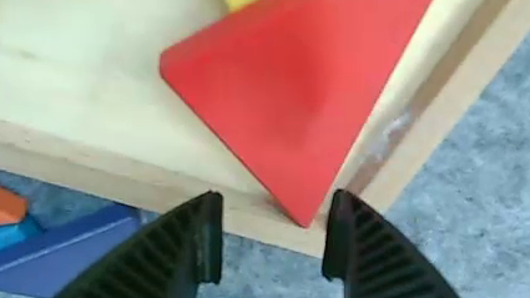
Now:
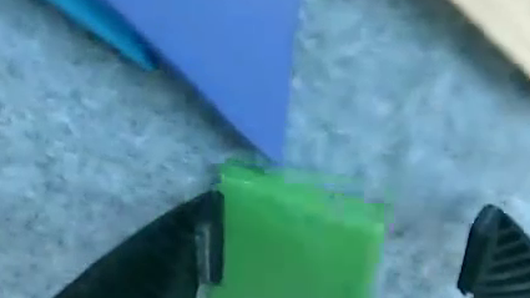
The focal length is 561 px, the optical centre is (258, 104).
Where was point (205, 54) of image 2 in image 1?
out of view
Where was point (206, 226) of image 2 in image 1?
on the gripper
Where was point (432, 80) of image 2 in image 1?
[254, 251]
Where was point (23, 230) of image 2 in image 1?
out of view
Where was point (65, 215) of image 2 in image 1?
out of view
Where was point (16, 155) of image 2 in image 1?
out of view
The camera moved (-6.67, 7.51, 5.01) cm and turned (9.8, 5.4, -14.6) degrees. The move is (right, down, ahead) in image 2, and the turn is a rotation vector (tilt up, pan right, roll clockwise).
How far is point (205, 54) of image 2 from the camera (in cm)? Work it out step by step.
Same point in image 1: out of view, so can't triangulate
Estimated depth ~ 9.8 cm
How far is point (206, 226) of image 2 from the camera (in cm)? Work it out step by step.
Same point in image 1: it moves with the camera, so can't triangulate
Estimated depth ~ 10.9 cm
